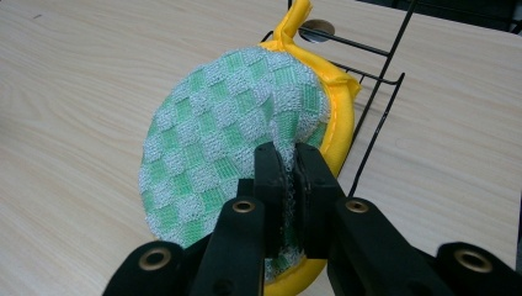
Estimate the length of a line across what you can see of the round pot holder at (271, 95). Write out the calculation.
Real size ~ 12.7 cm
Opposite edges: (140, 193), (342, 72)
Apparent size = sqrt((342 - 140)**2 + (193 - 72)**2) = 235 px
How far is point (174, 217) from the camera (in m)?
0.130
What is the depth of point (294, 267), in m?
0.094
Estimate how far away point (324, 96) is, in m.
0.122
